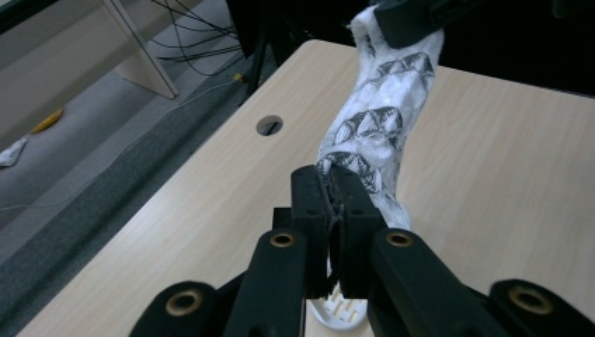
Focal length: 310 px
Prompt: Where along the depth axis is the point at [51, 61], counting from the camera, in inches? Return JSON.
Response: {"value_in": 48.8}

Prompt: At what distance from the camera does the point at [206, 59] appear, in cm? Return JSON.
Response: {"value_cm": 186.9}

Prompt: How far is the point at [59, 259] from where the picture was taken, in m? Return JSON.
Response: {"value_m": 1.235}

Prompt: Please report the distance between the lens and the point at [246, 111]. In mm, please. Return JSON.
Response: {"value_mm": 571}

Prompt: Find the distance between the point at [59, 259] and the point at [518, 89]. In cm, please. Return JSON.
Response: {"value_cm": 160.0}

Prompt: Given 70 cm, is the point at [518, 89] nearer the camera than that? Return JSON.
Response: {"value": true}

